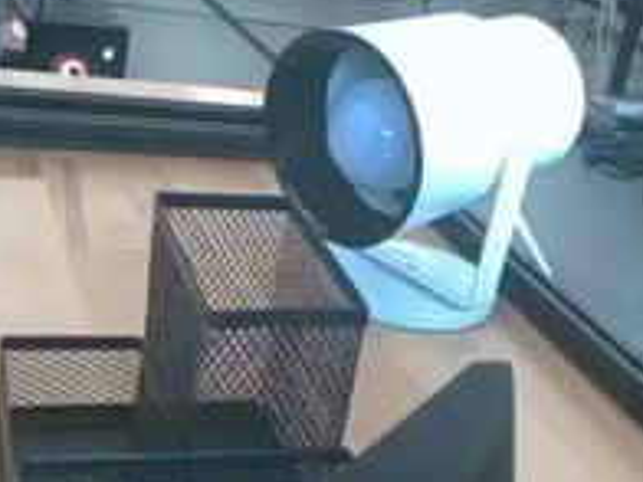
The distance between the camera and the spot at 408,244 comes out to 0.63 m.
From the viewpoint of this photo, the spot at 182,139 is 0.79 m away.
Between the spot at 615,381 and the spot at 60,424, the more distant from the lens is the spot at 615,381.
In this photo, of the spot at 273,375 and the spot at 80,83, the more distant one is the spot at 80,83.
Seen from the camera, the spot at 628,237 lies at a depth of 3.57 m.
